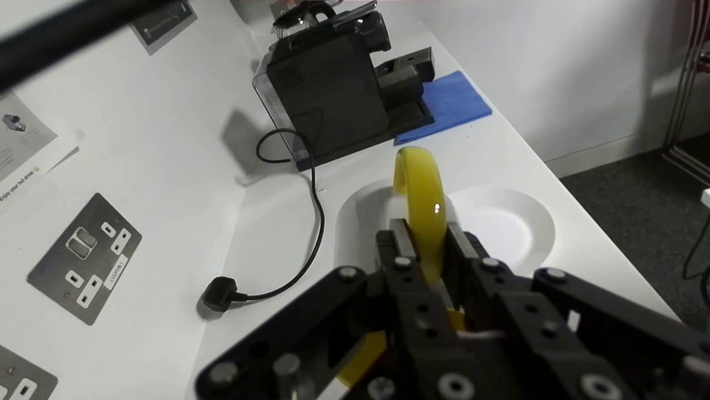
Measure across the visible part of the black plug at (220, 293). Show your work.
Actual span ~ 4.7 cm
Opposite edges: (211, 282), (230, 305)
Apparent span = sqrt((230 - 211)**2 + (305 - 282)**2) = 30 px
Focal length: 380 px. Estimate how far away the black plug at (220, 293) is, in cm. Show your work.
Distance = focal length * actual span / apparent span = 380 * 4.7 / 30 = 59.5 cm
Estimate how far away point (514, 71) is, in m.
1.433
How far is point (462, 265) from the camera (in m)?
0.135
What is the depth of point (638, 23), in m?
1.340
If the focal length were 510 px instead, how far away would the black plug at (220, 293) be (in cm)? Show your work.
Distance = focal length * actual span / apparent span = 510 * 4.7 / 30 = 79.9 cm
